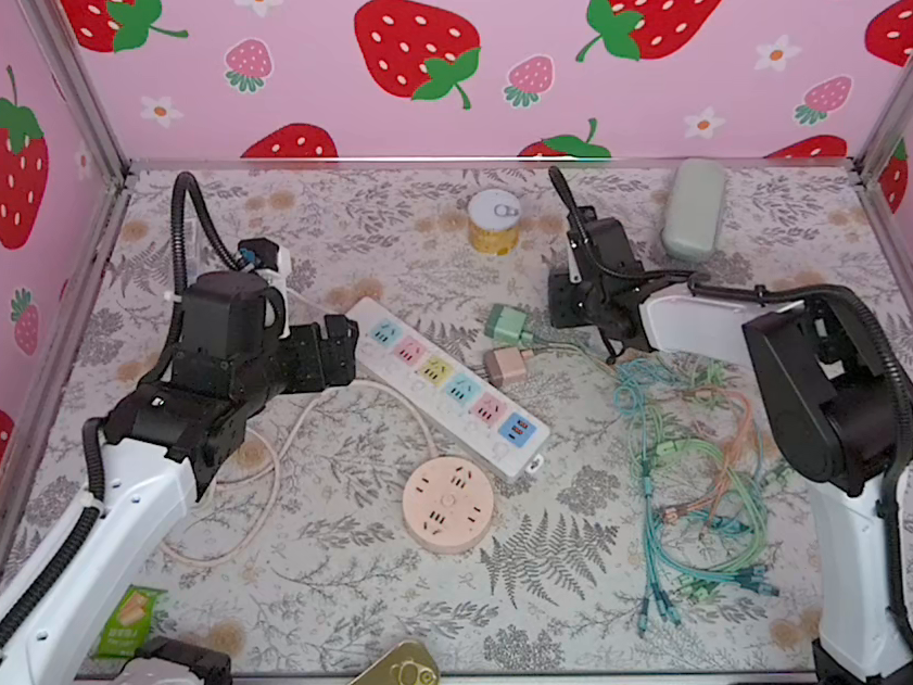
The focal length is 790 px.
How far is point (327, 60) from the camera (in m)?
1.140
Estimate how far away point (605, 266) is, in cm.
84.6
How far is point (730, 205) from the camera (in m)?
1.191
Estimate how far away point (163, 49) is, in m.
1.118
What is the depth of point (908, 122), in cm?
118.4
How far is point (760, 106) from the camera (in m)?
1.203
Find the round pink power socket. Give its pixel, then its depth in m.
(448, 504), 0.873 m
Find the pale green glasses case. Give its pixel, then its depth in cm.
(695, 200), 116.2 cm
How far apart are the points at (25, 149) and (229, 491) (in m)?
0.522
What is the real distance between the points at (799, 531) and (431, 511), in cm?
41.3
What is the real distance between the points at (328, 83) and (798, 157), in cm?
75.7
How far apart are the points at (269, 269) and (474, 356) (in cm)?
37.8
